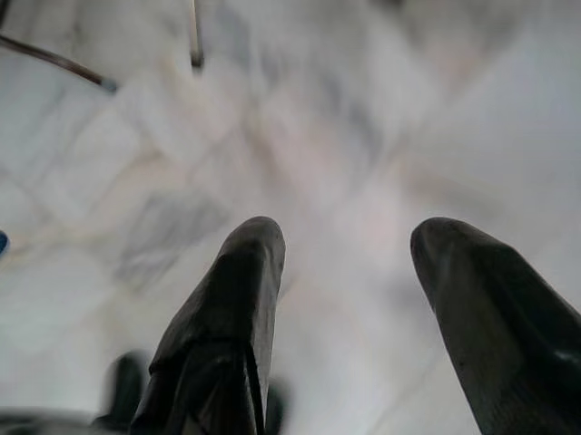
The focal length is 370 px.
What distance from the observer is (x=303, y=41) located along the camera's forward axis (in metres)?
0.834

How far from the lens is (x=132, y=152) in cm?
79.8

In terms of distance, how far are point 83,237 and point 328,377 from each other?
56.8 cm

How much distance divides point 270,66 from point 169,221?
1.337ft

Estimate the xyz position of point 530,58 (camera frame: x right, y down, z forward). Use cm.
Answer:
(53.2, -35.1, 81.8)

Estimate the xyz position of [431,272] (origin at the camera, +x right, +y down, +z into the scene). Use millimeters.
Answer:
(34, 14, 89)

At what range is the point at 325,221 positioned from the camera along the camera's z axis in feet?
2.320

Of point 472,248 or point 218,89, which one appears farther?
point 218,89

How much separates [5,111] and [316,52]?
731 millimetres

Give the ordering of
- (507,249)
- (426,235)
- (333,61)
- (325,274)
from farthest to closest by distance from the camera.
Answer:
(333,61) → (325,274) → (426,235) → (507,249)

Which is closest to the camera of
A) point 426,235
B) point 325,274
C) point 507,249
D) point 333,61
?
point 507,249

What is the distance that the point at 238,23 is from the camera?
852mm

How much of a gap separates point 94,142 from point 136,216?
0.698 feet

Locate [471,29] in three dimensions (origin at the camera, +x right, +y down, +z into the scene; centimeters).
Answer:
(40.8, -42.5, 83.4)

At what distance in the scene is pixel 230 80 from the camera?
2.673ft

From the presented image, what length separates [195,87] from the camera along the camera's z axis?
818mm

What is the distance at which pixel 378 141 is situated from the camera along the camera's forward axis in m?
0.748

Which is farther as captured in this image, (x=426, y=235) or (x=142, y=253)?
(x=142, y=253)

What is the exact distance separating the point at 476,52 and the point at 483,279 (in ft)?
3.033

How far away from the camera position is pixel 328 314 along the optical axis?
66.7 cm

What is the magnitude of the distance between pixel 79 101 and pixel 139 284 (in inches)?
18.07

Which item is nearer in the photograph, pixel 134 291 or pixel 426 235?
pixel 426 235

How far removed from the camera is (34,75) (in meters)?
0.854
